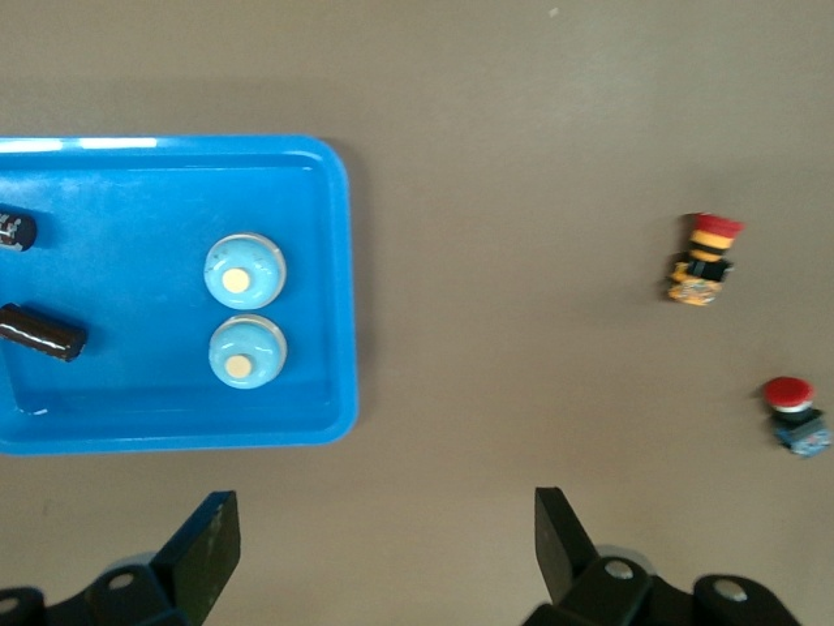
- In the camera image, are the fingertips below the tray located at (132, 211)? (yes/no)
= yes
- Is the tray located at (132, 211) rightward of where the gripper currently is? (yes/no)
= no
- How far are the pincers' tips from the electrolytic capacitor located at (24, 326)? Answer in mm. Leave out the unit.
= 396
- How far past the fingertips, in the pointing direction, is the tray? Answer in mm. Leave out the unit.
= 265
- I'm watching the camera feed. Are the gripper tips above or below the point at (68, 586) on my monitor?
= above
